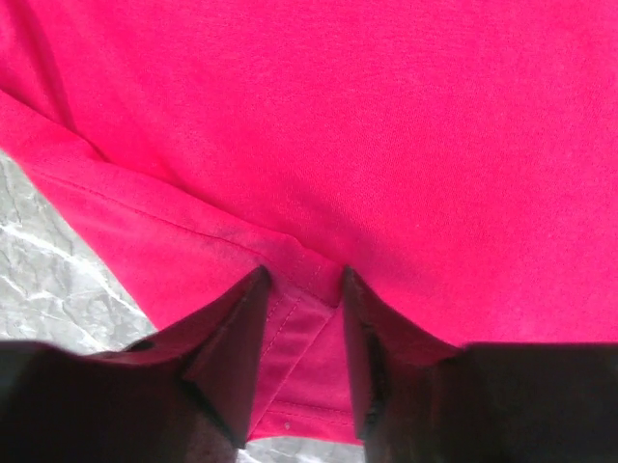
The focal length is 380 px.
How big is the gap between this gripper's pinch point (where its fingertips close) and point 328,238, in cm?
1.9

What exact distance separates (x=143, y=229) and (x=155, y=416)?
9.6cm

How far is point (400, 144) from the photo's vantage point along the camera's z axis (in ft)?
0.405

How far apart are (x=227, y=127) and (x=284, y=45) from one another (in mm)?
31

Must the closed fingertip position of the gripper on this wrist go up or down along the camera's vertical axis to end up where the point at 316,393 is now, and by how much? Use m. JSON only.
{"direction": "down", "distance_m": 0.059}

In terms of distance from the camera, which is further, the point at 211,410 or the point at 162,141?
the point at 162,141

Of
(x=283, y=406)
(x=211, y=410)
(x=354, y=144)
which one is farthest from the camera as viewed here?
(x=283, y=406)

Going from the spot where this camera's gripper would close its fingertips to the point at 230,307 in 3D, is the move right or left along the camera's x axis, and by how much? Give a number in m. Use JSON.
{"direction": "left", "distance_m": 0.018}

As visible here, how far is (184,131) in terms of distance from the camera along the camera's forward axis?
12.5 centimetres

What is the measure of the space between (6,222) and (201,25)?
0.111 meters

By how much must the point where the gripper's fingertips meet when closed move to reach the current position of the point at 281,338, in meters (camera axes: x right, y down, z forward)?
(-0.009, 0.027, 0.009)

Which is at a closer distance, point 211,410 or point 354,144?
point 211,410

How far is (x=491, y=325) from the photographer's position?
0.517 feet

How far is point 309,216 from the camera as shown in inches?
5.43

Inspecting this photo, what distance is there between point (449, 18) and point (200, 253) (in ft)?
0.370

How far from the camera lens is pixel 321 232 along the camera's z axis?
0.462ft

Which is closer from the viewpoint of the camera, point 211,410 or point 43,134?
point 211,410

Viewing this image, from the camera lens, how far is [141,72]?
0.389ft

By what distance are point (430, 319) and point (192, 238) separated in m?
0.101

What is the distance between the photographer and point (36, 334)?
6.80 inches

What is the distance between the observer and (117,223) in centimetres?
13.8

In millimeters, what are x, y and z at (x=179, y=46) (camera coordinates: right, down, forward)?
(-42, -56, 115)

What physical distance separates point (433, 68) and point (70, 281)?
0.531 feet

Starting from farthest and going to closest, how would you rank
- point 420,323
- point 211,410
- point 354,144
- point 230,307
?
1. point 420,323
2. point 354,144
3. point 230,307
4. point 211,410

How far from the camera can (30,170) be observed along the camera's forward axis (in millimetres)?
126

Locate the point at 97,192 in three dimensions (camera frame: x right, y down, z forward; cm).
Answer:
(-7.6, -1.3, 13.0)

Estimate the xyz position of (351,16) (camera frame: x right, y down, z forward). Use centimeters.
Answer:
(1.0, -6.1, 10.7)
